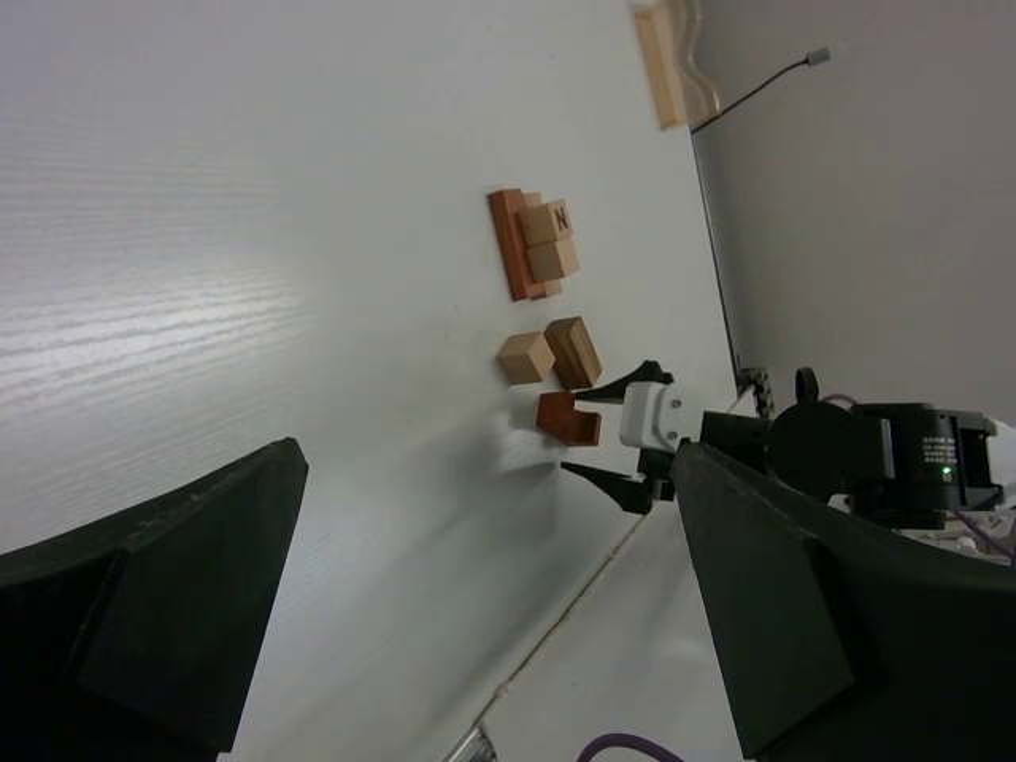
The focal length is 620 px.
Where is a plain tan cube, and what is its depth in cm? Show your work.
Position in the image: (527, 357)
Edge pixels: (514, 335), (538, 381)
Size in pixels = sqrt((538 - 514)^2 + (381 - 335)^2) = 52 px
Real size: about 4.3 cm
Distance from the camera = focal length * real size / size in pixels = 620 * 4.3 / 52 = 51.3 cm
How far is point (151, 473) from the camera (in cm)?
27.2
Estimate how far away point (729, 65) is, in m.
1.09
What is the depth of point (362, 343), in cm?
37.9
